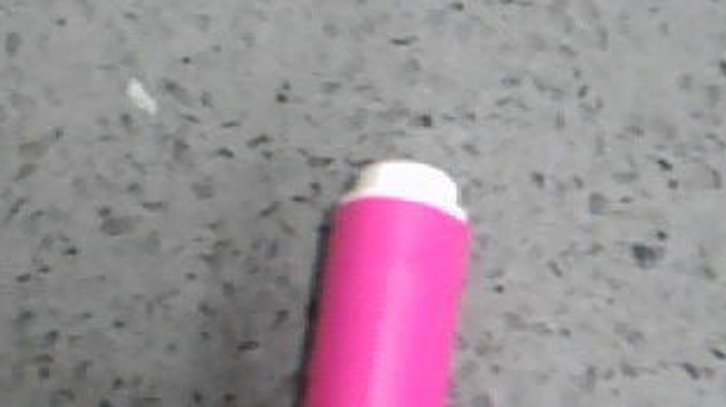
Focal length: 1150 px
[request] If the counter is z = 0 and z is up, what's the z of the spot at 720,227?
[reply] It's 0 mm up.
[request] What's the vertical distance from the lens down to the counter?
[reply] The camera is at 130 mm.
